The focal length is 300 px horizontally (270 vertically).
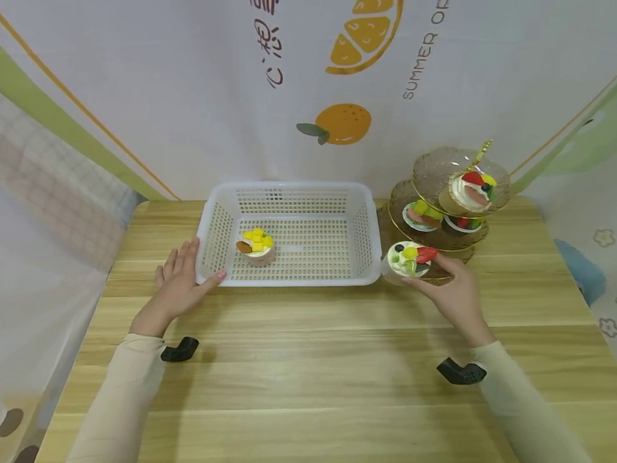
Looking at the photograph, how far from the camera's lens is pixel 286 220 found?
71.8 centimetres

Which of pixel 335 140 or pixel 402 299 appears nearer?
pixel 335 140

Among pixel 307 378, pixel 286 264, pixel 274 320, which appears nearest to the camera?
pixel 307 378

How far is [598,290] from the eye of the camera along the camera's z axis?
0.587m

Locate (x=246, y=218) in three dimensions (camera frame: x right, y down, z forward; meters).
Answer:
(-0.147, -0.035, 0.728)

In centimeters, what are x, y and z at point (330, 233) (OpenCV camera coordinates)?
(5.1, 0.5, 70.4)

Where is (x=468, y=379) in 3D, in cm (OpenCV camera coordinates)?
(22.0, 22.7, 40.8)

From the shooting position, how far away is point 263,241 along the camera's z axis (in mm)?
613

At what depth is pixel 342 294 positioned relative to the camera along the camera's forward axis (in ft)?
2.025

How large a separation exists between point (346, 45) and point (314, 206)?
0.383 meters

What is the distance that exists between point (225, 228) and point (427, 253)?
427 millimetres

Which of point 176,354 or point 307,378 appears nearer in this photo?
point 176,354

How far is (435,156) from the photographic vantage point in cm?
51.7

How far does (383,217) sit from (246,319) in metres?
0.390

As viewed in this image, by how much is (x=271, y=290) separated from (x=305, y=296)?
72 millimetres

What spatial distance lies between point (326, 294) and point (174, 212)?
43.3cm

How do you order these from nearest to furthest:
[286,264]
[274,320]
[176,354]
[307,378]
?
[176,354] < [307,378] < [274,320] < [286,264]

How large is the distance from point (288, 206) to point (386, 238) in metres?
0.245

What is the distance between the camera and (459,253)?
24.98 inches

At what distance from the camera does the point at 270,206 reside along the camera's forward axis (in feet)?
2.325

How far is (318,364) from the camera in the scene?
548 millimetres

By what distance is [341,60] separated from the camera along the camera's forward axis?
0.399 m
